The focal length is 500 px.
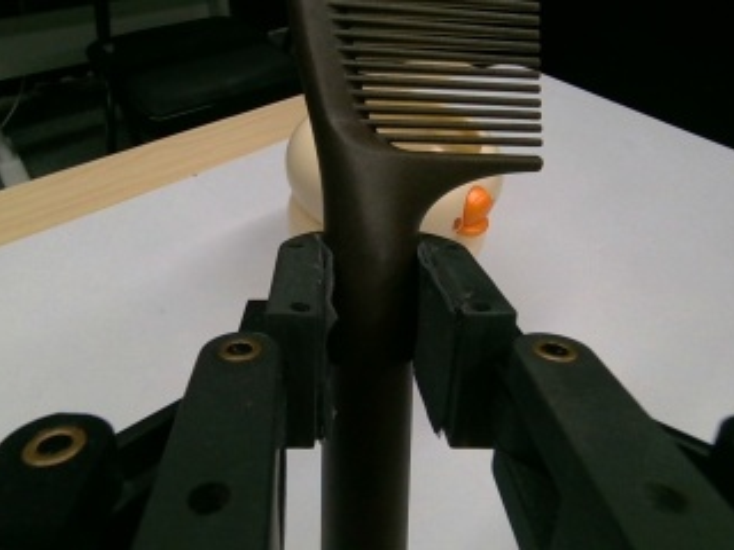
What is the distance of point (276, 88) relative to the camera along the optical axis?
1041 mm

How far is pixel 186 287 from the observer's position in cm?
28.0

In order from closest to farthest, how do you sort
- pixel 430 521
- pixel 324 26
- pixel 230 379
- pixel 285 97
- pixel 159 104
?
pixel 230 379
pixel 324 26
pixel 430 521
pixel 159 104
pixel 285 97

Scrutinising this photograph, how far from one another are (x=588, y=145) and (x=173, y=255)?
36.2 centimetres

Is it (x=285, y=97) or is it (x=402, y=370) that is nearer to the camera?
(x=402, y=370)

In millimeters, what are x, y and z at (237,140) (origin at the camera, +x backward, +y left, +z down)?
(-448, 119, -123)

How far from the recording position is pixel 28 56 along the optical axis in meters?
1.330

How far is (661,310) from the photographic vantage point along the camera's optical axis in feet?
1.005

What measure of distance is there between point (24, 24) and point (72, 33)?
0.398 feet

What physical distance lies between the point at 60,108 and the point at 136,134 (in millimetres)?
1059

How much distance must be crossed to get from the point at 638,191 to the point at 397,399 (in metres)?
0.373

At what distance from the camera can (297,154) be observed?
22.4 centimetres

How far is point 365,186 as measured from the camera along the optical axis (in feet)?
0.318

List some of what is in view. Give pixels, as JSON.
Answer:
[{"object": "cream cup", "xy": [473, 193]}]

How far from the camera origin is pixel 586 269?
328 mm

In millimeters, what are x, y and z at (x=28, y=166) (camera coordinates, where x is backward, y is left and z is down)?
(-1452, 1044, -336)

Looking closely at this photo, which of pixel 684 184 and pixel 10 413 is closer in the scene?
pixel 10 413

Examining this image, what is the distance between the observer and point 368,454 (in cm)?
10.2
